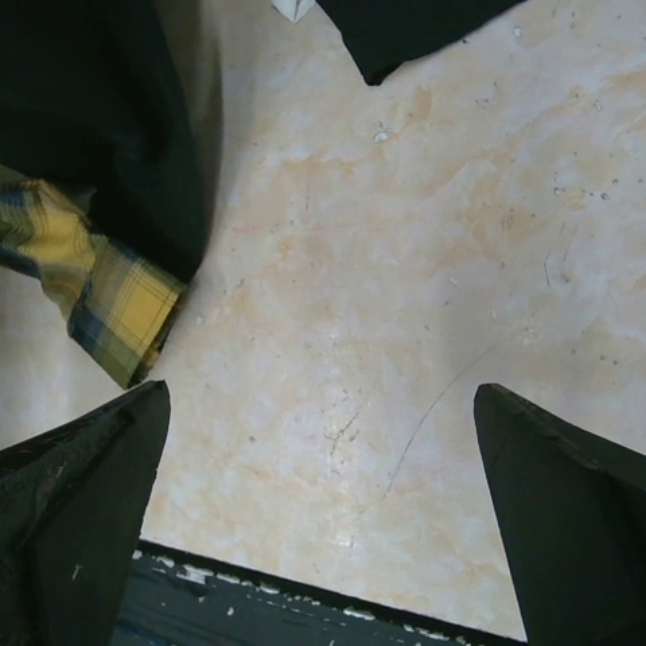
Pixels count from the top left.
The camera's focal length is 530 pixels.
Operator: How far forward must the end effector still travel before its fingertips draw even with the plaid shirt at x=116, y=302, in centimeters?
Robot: 15.7 cm.
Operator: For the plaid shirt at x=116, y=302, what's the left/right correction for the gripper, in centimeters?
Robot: Left by 14.2 cm.
